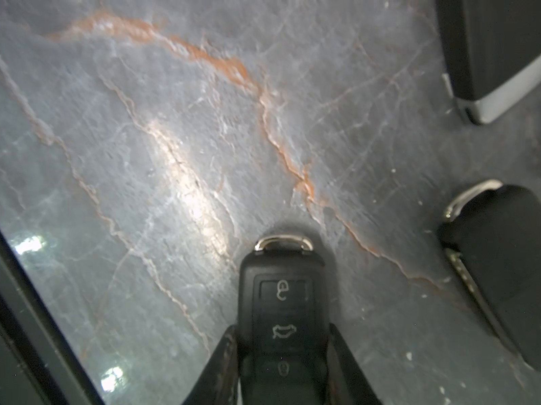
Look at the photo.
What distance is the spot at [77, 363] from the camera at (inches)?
About 4.2 in.

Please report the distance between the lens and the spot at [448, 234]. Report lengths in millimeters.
Roughly 79 mm.

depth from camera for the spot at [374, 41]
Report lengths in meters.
Approximately 0.084 m.

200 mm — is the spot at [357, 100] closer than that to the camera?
Yes.

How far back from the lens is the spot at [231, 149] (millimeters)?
Approximately 91 mm.

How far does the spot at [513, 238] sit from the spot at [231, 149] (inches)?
Around 4.1 in.

